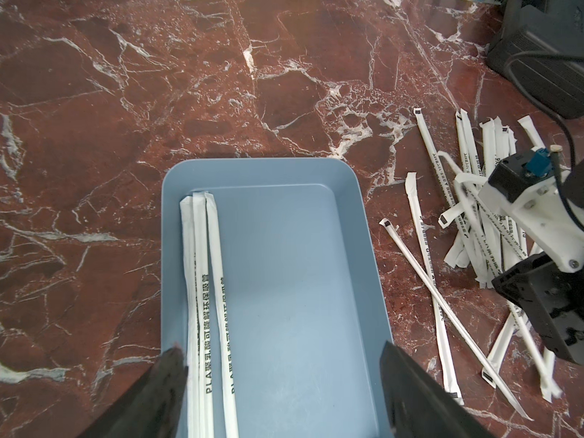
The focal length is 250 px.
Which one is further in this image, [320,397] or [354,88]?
[354,88]

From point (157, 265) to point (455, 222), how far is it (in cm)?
34.7

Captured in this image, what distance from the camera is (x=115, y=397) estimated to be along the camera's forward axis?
188 mm

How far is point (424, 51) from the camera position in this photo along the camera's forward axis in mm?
404

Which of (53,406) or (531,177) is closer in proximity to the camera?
(53,406)

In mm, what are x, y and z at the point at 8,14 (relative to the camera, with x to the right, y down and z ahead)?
(-308, -208, 254)

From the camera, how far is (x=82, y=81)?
0.253m

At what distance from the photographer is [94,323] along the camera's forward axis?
0.650 ft

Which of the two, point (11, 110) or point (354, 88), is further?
point (354, 88)

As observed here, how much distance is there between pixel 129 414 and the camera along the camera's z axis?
0.207 feet

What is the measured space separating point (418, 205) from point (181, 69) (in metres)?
0.325

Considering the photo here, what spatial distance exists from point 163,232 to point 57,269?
96 millimetres

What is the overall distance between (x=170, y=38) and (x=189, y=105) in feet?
0.307

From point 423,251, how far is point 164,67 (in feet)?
1.192

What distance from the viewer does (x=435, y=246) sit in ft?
0.990

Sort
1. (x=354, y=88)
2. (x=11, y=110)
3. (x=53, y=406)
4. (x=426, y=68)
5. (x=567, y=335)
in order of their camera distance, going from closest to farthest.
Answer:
(x=53, y=406), (x=567, y=335), (x=11, y=110), (x=354, y=88), (x=426, y=68)

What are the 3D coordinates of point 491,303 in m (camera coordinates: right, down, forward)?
(0.233, 0.092, 0.297)

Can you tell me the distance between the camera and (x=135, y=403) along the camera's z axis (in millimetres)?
66

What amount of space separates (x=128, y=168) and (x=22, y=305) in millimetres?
134

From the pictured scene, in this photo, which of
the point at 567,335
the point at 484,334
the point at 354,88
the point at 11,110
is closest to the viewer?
the point at 567,335

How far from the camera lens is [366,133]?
326 mm

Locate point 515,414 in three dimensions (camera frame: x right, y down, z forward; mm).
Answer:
(231, 190, 265)

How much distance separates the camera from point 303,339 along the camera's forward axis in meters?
0.231
